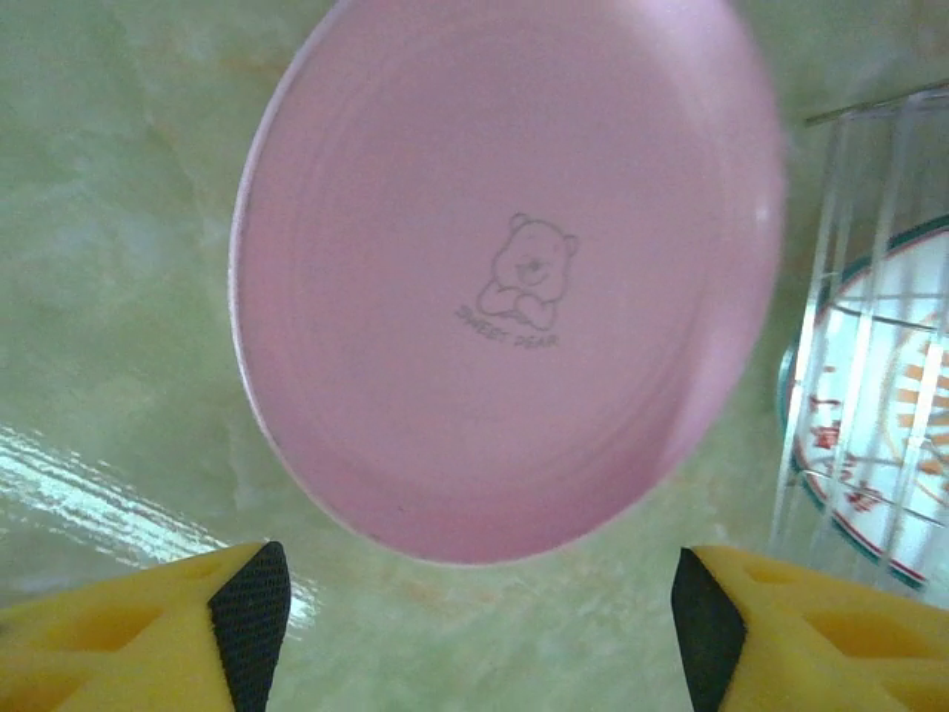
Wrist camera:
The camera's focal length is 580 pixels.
Wrist image vertical direction from the gripper's centerline for the plate at (506, 241): up
the plate at (506, 241) sideways distance from gripper (centimeters): 0.7 right
